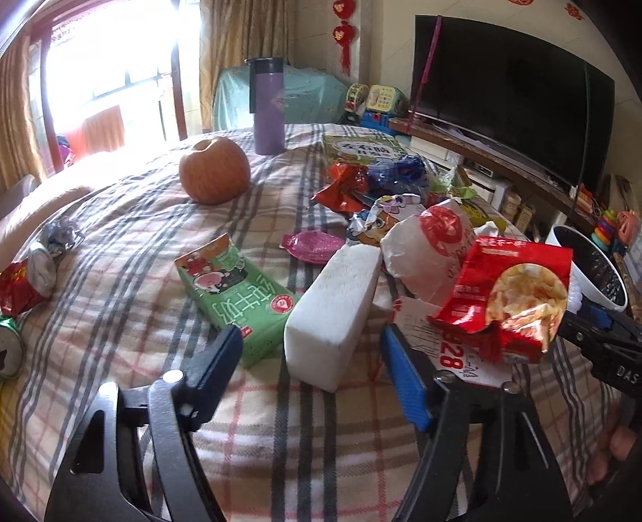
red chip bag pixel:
<510, 297>
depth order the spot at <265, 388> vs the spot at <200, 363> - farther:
the spot at <265, 388>
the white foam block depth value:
10.6 centimeters
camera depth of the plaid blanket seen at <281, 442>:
10.3 centimeters
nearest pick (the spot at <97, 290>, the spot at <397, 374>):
the spot at <397, 374>
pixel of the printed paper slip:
<454, 353>
